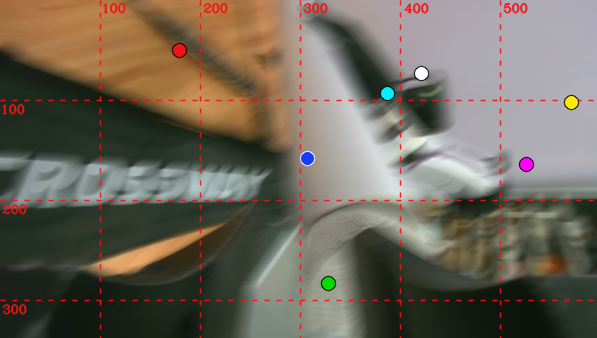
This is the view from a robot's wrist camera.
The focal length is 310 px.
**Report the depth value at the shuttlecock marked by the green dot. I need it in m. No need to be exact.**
0.14 m

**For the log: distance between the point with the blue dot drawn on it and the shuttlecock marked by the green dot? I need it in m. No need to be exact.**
0.06 m

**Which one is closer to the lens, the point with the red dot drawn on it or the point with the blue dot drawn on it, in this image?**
the point with the blue dot drawn on it

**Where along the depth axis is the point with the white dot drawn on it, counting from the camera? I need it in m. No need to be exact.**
0.76 m

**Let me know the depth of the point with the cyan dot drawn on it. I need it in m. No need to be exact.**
0.31 m

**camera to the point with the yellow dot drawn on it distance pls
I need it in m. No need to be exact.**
0.65 m

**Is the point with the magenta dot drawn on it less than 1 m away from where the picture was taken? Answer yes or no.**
yes

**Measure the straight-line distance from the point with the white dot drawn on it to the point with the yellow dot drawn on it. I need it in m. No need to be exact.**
0.32 m

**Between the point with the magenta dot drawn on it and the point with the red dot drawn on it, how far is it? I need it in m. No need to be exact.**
0.83 m

